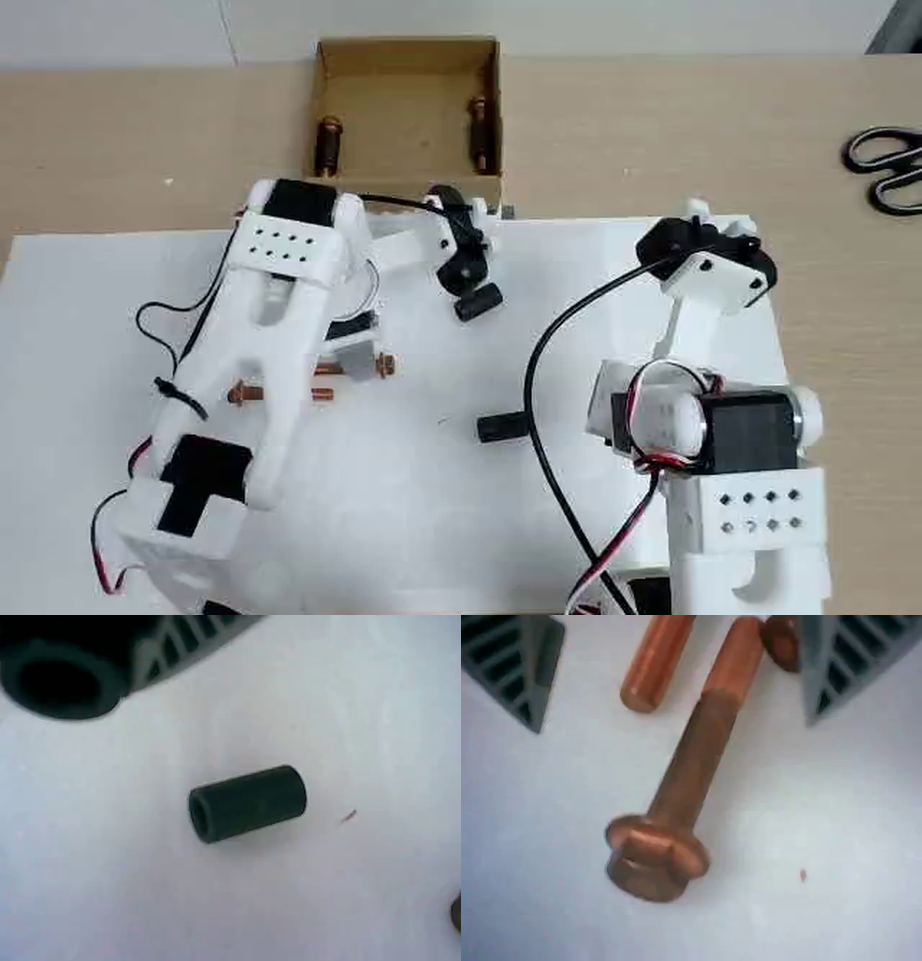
depth of the spot at pixel (459, 767)
[metres]
roughly 0.209 m
